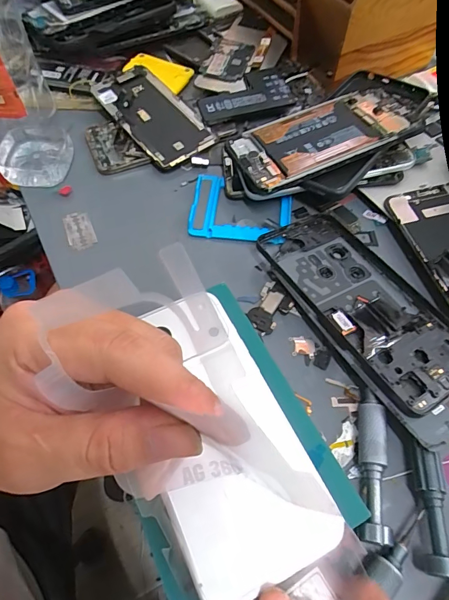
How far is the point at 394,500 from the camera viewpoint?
8.71 inches

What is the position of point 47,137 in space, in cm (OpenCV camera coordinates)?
(-16.6, -15.2, 36.4)

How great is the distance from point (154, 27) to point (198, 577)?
1.695 ft

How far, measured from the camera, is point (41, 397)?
0.156 metres

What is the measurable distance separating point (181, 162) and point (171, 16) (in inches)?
8.48

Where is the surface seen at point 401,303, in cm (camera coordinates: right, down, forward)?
(12.8, 0.3, 28.1)

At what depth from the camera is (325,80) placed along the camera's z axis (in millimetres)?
423

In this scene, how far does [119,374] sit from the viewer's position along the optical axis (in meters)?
0.136

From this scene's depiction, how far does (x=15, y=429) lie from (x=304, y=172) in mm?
262

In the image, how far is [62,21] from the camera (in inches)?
16.59

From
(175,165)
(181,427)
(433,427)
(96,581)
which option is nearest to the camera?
(181,427)

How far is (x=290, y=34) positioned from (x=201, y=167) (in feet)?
0.663

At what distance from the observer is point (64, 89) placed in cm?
42.0

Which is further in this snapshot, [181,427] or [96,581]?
[96,581]

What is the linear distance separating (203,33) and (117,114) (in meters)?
0.169

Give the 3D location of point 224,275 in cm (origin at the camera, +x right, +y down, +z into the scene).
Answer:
(0.0, -1.9, 30.3)

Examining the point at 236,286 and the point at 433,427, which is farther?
the point at 236,286

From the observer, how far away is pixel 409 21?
0.380 meters

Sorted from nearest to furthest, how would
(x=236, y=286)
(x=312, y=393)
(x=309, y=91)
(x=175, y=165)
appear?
(x=312, y=393), (x=236, y=286), (x=175, y=165), (x=309, y=91)

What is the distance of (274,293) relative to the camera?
28.6 cm

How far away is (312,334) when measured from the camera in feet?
0.898

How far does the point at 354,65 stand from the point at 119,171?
257 millimetres
